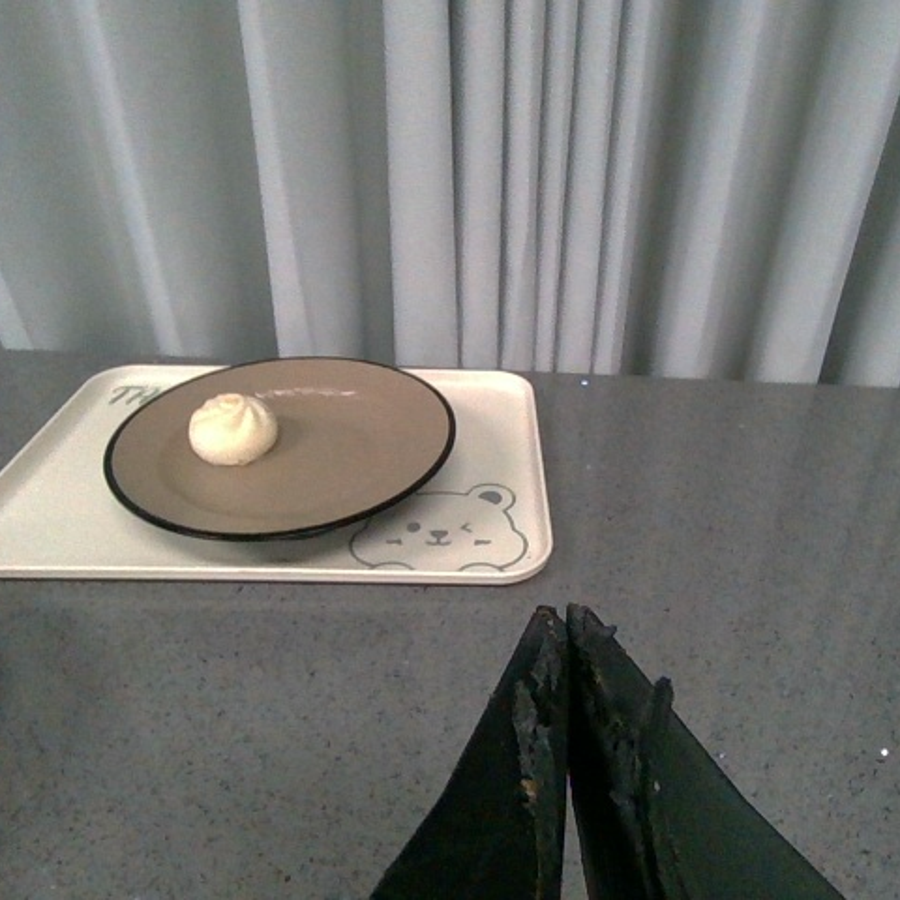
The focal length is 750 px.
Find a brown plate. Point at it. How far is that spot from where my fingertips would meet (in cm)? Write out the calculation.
Where the fingertips would meet: at (543, 626), depth ≈ 10.0 cm
Brown plate: at (364, 426), depth ≈ 55.2 cm
Forward = object depth - fingertip depth = 55.2 - 10.0 = 45.2 cm
Right of the fingertips ≈ -9.6 cm
Down from the fingertips ≈ -4.6 cm
Distance = √(forward² + right² + down²) = √(45.2² + (-9.6)² + (-4.6)²) = 46.4 cm
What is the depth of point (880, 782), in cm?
33.7
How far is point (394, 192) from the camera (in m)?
0.605
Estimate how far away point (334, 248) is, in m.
0.645
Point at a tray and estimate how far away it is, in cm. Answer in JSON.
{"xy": [47, 520], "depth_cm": 48.8}
